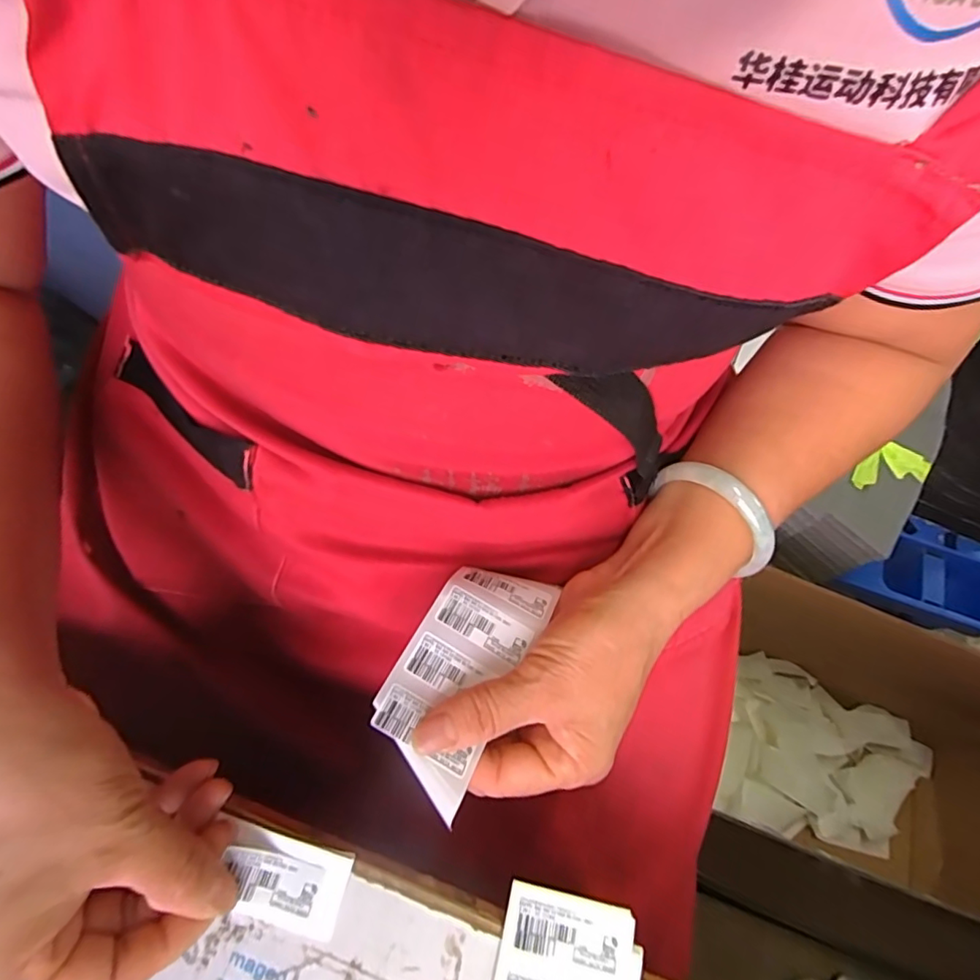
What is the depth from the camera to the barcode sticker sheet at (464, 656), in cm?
24.5
